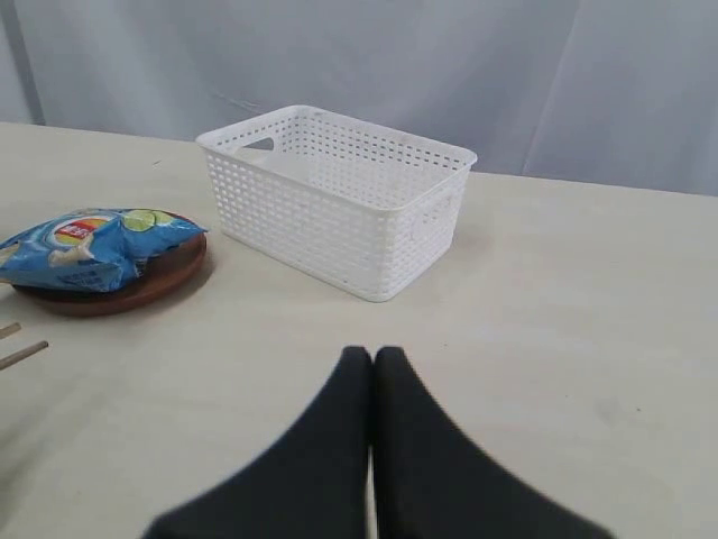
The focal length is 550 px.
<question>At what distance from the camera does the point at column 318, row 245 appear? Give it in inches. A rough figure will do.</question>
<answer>Around 18 inches</answer>
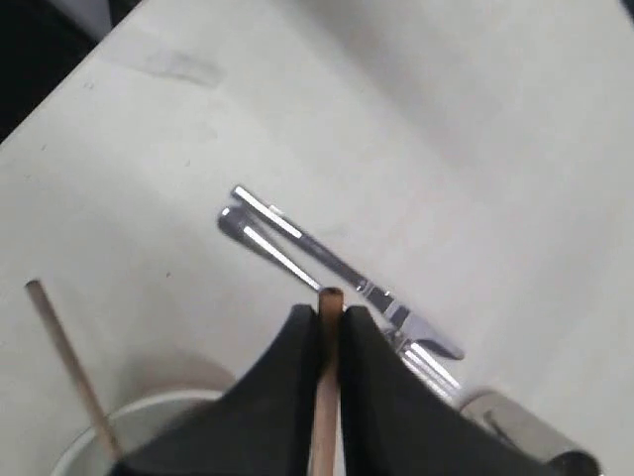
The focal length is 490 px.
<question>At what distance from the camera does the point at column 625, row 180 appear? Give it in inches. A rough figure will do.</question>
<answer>Around 16 inches</answer>
